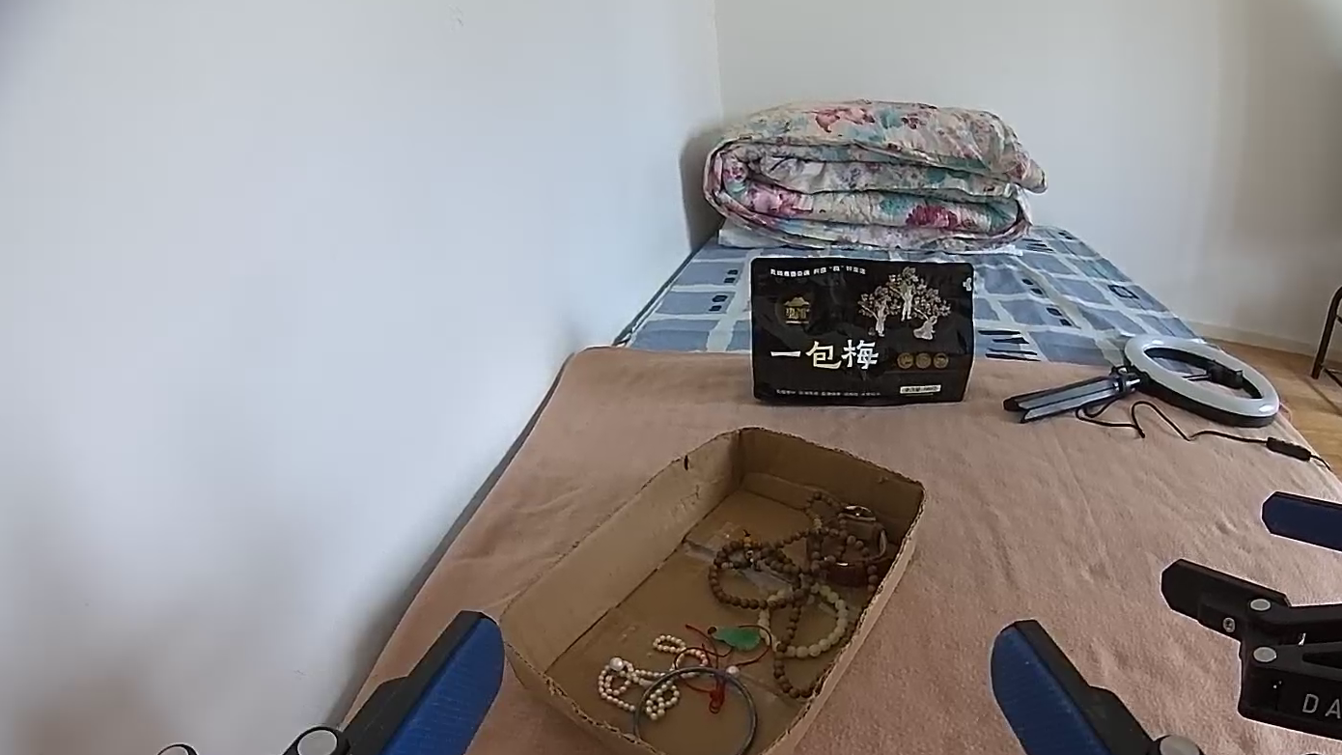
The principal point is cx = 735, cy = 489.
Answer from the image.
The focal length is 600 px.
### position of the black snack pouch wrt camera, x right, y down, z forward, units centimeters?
[12.1, -12.5, 59.4]

